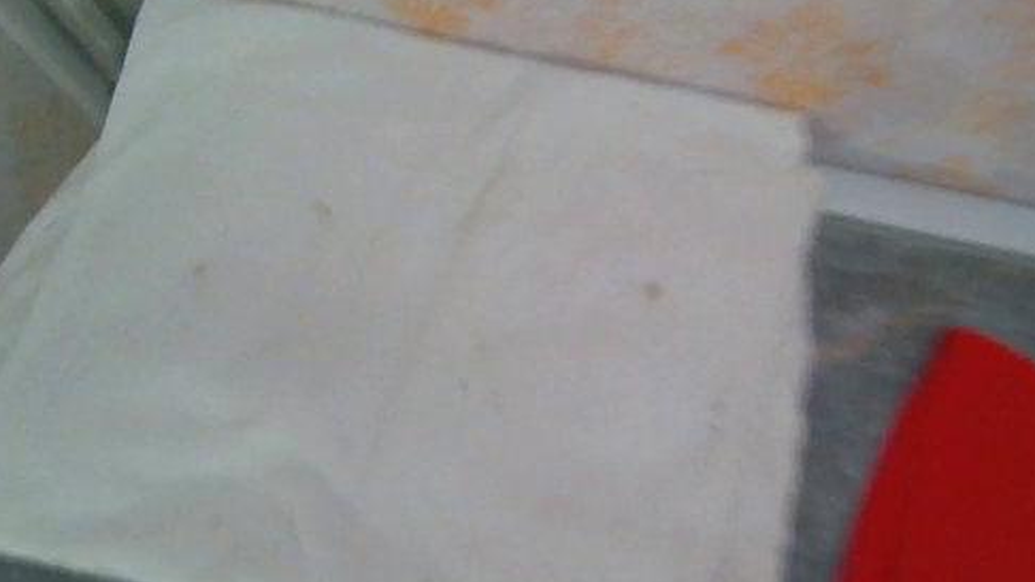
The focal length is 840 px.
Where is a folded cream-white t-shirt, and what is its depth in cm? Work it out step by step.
Location: (405, 352)
Edges: (4, 261), (802, 441)
Size in pixels = √((802 − 4)² + (441 − 261)²) = 818 px
Actual size ≈ 30.1 cm
Depth = focal length × actual size / size in pixels = 840 × 30.1 / 818 = 30.9 cm
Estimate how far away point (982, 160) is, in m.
0.320
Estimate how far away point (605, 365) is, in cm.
28.5
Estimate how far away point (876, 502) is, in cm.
28.2
